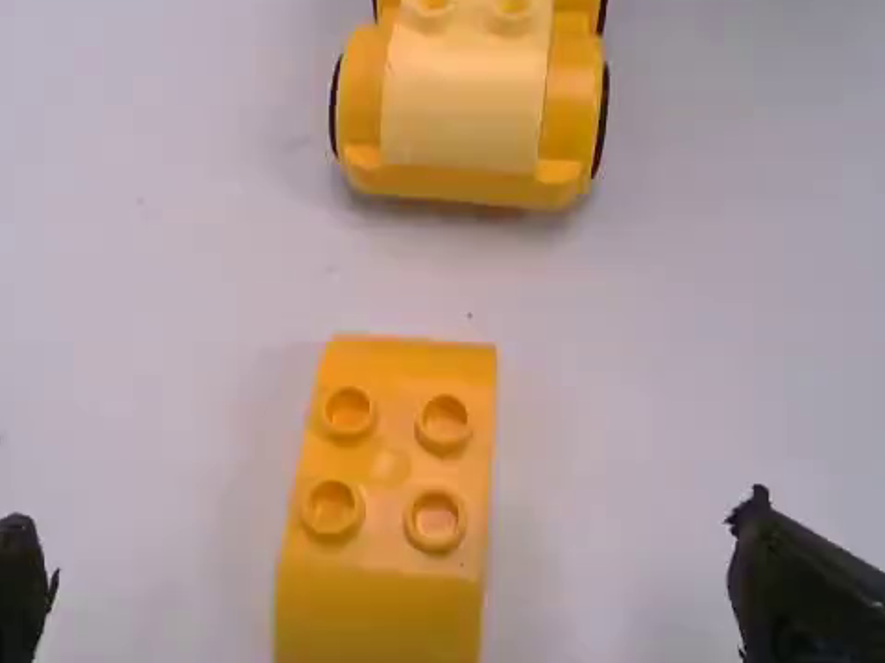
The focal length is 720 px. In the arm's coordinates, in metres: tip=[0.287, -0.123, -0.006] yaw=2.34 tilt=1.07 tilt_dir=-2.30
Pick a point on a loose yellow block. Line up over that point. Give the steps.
Loose yellow block: pixel (379, 617)
Going straight down, the gripper lands at: (404, 579)
Gap right in the picture: about -0.004 m
Gap up in the picture: about -0.004 m
Picture right, in the arm's axes = (cos(yaw), sin(yaw)) = (cos(2.34), sin(2.34)) = (-0.696, 0.718)
Picture up, in the arm's axes = (-sin(yaw), cos(yaw)) = (-0.718, -0.696)
Move = gap right * picture right + gap up * picture up = -0.004 * (-0.696, 0.718) + (-0.004) * (-0.718, -0.696) = (0.006, 0.000) m
Goal = tip + move = (0.287, -0.123) + (0.006, 0.000) = (0.293, -0.123) m
Distance to move = sqrt(0.006^2 + 0.000^2) = 0.006 m
Already lined up (within 0.02 m)? 0.006 < 0.02, so yes
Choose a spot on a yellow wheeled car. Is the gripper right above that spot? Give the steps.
Yellow wheeled car: pixel (462, 98)
Going straight down, the gripper lands at: (404, 579)
Gap right in the picture: about 0.016 m
Gap up in the picture: about 0.087 m
Picture right, in the arm's axes = (cos(yaw), sin(yaw)) = (cos(2.34), sin(2.34)) = (-0.696, 0.718)
Picture up, in the arm's axes = (-sin(yaw), cos(yaw)) = (-0.718, -0.696)
Move = gap right * picture right + gap up * picture up = 0.016 * (-0.696, 0.718) + 0.087 * (-0.718, -0.696) = (-0.074, -0.049) m
Goal = tip + move = (0.287, -0.123) + (-0.074, -0.049) = (0.213, -0.172) m
Distance to move = sqrt((-0.074)^2 + (-0.049)^2) = 0.089 m
Lined up (within 0.02 m)? 0.089 >= 0.02, so no
